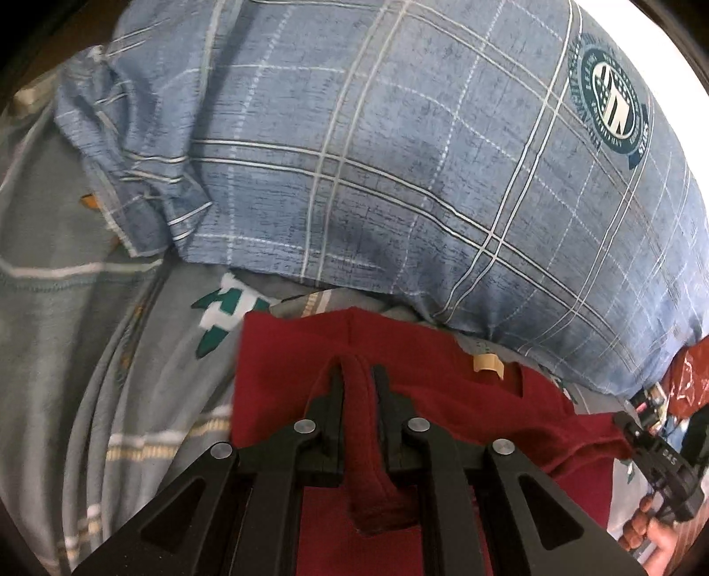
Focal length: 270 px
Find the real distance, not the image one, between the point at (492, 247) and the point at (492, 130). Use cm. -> 9.8 centimeters
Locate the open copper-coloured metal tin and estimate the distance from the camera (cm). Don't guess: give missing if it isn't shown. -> missing
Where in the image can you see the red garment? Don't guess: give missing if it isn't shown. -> (443, 394)
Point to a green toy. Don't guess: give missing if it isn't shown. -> missing
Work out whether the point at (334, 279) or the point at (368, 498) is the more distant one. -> the point at (334, 279)
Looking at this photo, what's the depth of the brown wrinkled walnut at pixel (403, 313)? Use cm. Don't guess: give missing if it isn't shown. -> missing
